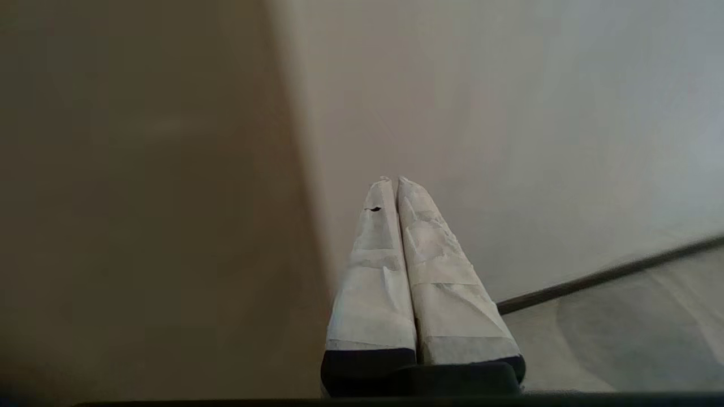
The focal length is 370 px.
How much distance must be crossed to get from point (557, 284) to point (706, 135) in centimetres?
40.3

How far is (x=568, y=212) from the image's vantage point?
24.27 inches

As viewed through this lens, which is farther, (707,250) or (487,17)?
(707,250)

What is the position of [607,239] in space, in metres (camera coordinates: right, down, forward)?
(0.492, 0.061, 0.740)

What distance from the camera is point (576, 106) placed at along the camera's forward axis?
1.448 ft

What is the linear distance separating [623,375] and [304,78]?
32.57 inches

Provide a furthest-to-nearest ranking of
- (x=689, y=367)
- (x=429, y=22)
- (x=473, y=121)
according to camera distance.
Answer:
(x=689, y=367) > (x=473, y=121) > (x=429, y=22)

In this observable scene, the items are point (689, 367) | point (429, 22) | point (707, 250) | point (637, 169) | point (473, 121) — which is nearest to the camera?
point (429, 22)

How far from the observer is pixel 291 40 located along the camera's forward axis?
29.9cm

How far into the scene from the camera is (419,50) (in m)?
0.336

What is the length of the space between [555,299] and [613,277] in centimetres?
16.6

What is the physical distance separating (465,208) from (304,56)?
316 millimetres

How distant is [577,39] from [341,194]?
29.7 cm

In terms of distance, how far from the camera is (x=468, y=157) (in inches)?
17.82

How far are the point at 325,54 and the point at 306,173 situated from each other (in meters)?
0.129

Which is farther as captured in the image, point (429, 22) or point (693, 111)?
point (693, 111)

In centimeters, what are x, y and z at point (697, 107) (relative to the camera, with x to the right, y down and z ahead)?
(46.6, -14.3, 51.1)

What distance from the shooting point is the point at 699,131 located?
1.818 feet

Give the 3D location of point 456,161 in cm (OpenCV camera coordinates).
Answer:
(11.5, -5.9, 45.2)

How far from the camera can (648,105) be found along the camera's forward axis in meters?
0.479

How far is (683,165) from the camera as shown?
0.615 meters

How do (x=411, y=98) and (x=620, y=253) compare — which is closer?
(x=411, y=98)

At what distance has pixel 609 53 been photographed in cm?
40.0
